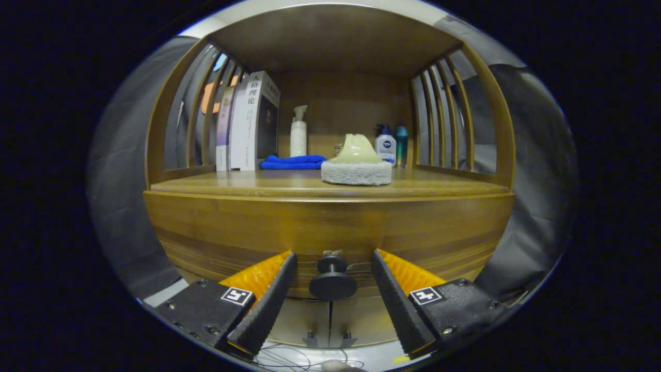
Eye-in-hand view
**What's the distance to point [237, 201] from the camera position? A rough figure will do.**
about 13cm

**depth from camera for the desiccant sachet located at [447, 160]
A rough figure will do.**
no desiccant sachet in view

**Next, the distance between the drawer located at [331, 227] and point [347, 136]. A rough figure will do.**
about 11cm

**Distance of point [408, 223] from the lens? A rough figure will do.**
about 14cm

